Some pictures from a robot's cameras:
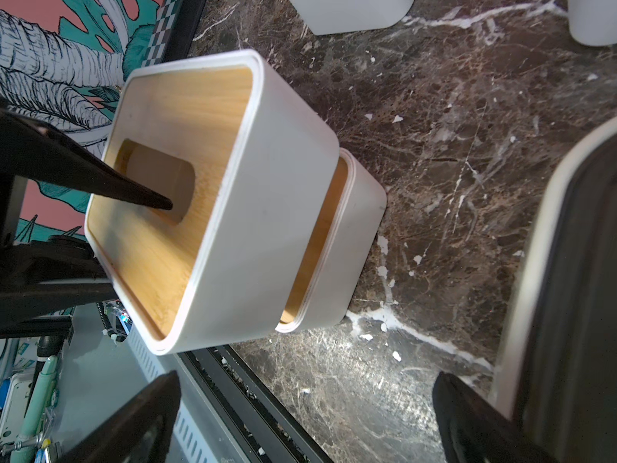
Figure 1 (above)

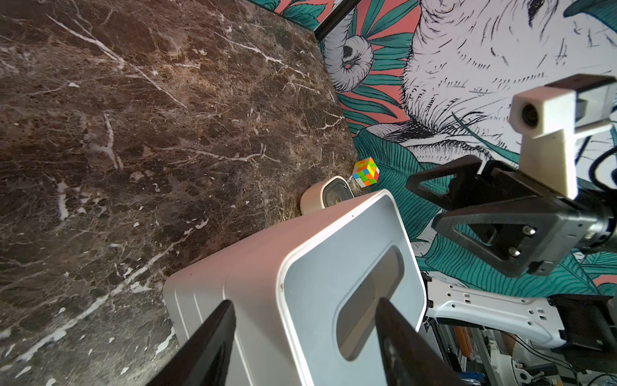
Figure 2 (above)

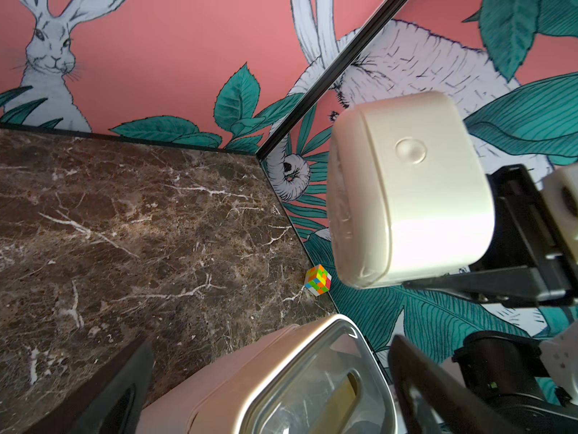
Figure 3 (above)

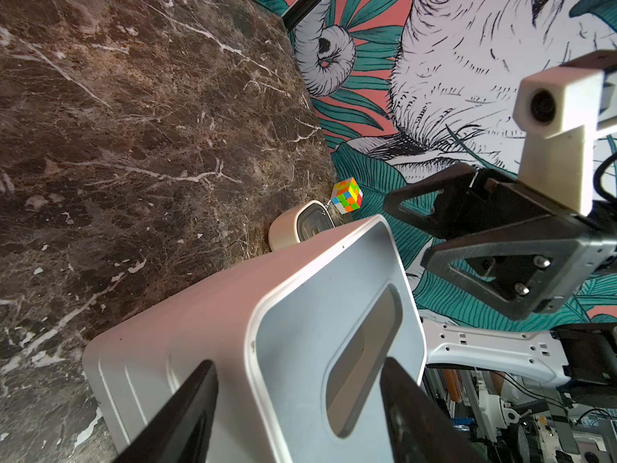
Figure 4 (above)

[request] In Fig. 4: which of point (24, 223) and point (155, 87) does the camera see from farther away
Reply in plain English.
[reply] When point (24, 223) and point (155, 87) are compared by camera distance, the farther is point (155, 87).
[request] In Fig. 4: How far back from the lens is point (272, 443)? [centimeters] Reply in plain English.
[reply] From where the picture was taken, point (272, 443) is about 9.0 cm away.
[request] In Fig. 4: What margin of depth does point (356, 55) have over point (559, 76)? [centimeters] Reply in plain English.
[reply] Point (356, 55) is farther from the camera than point (559, 76) by 54.0 cm.
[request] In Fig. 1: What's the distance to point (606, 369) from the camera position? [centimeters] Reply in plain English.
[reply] In camera coordinates, point (606, 369) has a depth of 8.4 cm.
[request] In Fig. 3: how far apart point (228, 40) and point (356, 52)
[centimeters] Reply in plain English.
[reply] A string stretched from point (228, 40) to point (356, 52) would measure 41.3 cm.
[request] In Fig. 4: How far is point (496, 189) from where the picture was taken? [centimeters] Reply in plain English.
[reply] The estimated depth of point (496, 189) from the camera is 19.2 cm.
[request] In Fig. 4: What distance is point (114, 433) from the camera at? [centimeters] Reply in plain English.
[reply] The distance from the camera to point (114, 433) comes out to 21.7 cm.
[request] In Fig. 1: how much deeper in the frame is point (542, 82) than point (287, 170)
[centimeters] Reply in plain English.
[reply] Subtracting the depth of point (287, 170) from that of point (542, 82) gives 5.7 cm.
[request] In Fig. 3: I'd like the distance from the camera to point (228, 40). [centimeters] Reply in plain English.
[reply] Seen from the camera, point (228, 40) lies at a depth of 52.6 cm.
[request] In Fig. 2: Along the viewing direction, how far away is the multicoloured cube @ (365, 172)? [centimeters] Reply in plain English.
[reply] The z-distance from the camera to the multicoloured cube @ (365, 172) is 63.8 cm.
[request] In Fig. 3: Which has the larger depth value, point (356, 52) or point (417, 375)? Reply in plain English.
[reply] Between point (356, 52) and point (417, 375), the object deeper in the scene is point (356, 52).
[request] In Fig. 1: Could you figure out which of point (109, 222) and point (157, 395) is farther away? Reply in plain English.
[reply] Depth comparison of point (109, 222) and point (157, 395): the farther is point (109, 222).
